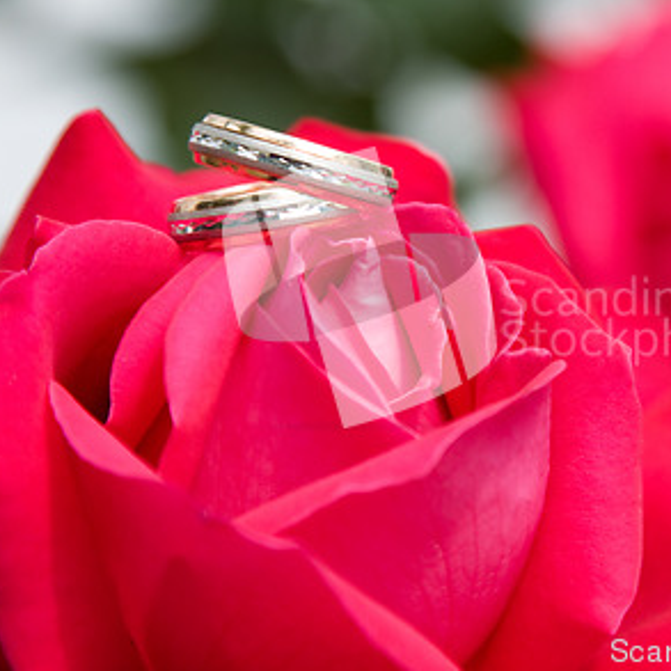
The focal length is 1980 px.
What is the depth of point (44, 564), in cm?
17.8
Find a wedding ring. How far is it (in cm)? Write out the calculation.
Position in the image: (291, 161)
Endpoints: (193, 133), (397, 191)
Size in pixels = √((397 − 193)² + (191 − 133)²) = 212 px
Real size ≈ 2.2 cm
Distance = focal length × real size ÷ size in pixels = 1980 × 2.2 ÷ 212 = 20.5 cm
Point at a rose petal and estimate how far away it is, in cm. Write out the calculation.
Position in the image: (28, 443)
Endpoints: (28, 667), (65, 232)
Size in pixels = √((65 − 28)² + (667 − 232)²) = 437 px
Real size ≈ 4.0 cm
Distance = focal length × real size ÷ size in pixels = 1980 × 4.0 ÷ 437 = 18.1 cm
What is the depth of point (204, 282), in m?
0.188
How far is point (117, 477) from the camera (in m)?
0.170
